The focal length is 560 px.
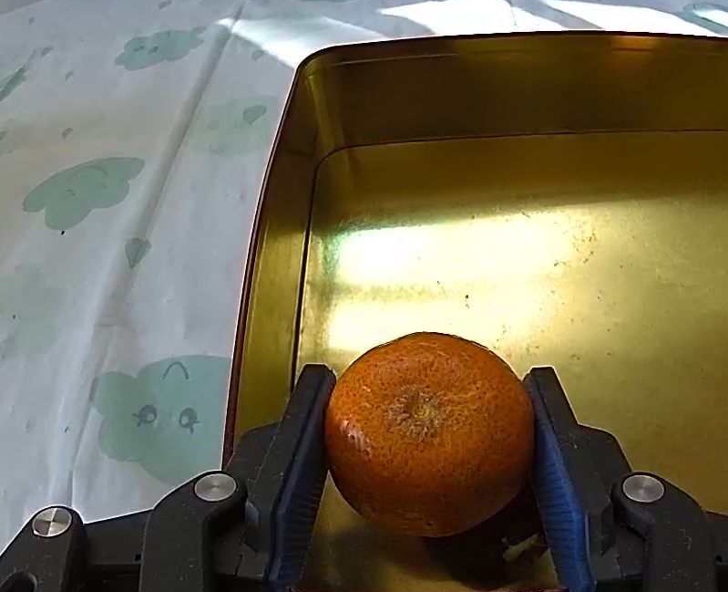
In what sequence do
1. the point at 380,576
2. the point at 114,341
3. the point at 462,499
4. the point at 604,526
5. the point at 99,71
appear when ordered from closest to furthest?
1. the point at 604,526
2. the point at 462,499
3. the point at 380,576
4. the point at 114,341
5. the point at 99,71

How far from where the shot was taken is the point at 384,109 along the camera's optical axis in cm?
20.5

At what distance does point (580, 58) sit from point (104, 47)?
0.311 metres

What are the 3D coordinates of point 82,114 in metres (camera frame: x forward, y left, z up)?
(0.281, 0.164, 0.098)

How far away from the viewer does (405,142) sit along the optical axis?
0.221m

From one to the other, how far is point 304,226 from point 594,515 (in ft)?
0.483

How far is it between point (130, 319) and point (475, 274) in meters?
0.123

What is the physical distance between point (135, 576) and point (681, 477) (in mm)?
137

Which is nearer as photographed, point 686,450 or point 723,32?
point 686,450

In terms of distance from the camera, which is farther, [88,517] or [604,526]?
[88,517]

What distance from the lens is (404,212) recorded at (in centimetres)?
20.3

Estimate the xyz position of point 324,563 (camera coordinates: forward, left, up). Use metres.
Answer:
(0.137, 0.012, -0.071)

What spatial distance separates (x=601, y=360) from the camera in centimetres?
15.9

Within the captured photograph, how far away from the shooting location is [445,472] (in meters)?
0.094

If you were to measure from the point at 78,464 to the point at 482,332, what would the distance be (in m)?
0.138

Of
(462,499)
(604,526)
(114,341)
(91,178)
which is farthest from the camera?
(91,178)

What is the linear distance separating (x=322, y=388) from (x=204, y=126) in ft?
0.612

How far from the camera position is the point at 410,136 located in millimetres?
216

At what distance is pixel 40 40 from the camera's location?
0.362 meters

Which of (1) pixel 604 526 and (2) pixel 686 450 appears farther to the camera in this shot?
(2) pixel 686 450

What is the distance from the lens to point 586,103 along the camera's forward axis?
0.642 ft

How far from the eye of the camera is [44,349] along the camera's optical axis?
0.189 meters

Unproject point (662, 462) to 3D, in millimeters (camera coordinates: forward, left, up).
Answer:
(138, -82, -49)
